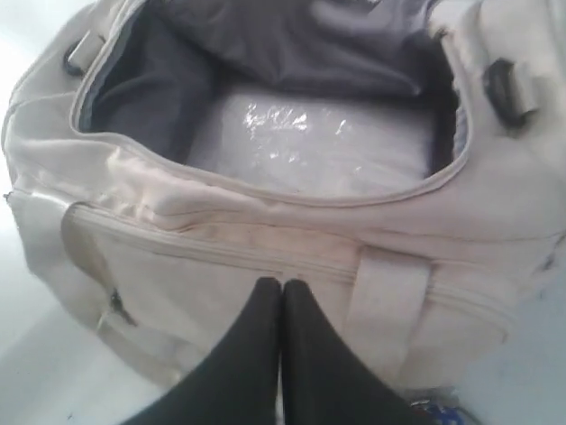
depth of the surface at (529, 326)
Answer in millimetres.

371

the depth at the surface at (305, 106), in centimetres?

45.5

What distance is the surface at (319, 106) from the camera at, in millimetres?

452

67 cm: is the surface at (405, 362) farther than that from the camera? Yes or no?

No.

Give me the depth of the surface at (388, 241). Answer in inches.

9.9

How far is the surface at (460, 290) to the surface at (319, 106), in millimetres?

262

